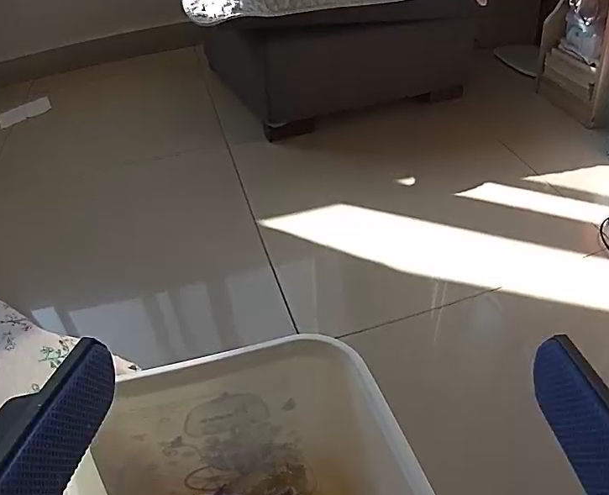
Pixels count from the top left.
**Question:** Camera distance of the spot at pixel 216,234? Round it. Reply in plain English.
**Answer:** 0.90 metres.

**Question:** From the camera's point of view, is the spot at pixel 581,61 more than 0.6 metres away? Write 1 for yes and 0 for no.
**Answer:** 1

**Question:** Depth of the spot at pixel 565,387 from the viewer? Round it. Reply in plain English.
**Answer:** 0.09 metres from the camera.

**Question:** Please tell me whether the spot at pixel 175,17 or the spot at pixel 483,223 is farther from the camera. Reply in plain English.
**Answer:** My answer is the spot at pixel 175,17.

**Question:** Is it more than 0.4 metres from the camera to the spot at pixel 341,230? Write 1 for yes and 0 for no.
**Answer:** 1

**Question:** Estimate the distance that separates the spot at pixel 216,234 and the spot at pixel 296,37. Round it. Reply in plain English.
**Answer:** They're about 0.43 metres apart.

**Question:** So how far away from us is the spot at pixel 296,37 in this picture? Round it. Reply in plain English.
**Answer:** Roughly 0.99 metres from the viewpoint.

